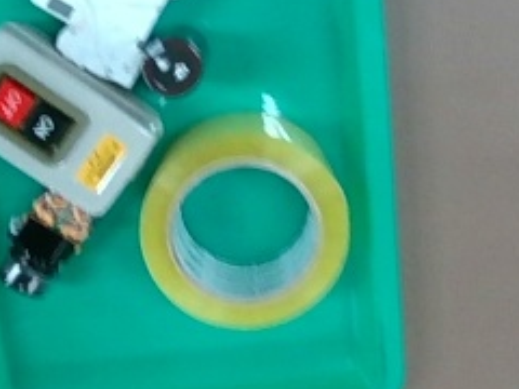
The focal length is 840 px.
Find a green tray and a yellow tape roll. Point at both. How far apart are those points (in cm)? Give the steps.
Green tray: at (94, 368), depth ≈ 51.8 cm
Yellow tape roll: at (262, 294), depth ≈ 46.1 cm
Difference across the image ≈ 11.7 cm
Depth difference = 51.8 - 46.1 = 5.7 cm
Straight-line distance = √(difference across the image² + depth difference²) = √(11.7² + 5.7²) = 13.0 cm
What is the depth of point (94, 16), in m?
0.42
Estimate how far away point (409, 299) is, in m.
0.51
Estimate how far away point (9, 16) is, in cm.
45.7
